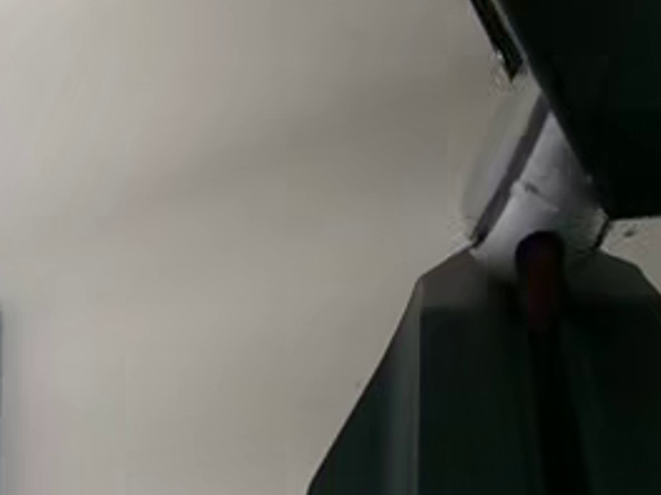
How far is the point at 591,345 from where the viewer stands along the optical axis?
0.072m

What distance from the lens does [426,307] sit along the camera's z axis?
0.259 ft

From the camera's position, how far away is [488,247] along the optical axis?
0.274ft

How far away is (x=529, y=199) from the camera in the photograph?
8.0 cm

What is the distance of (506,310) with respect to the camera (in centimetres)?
7.7
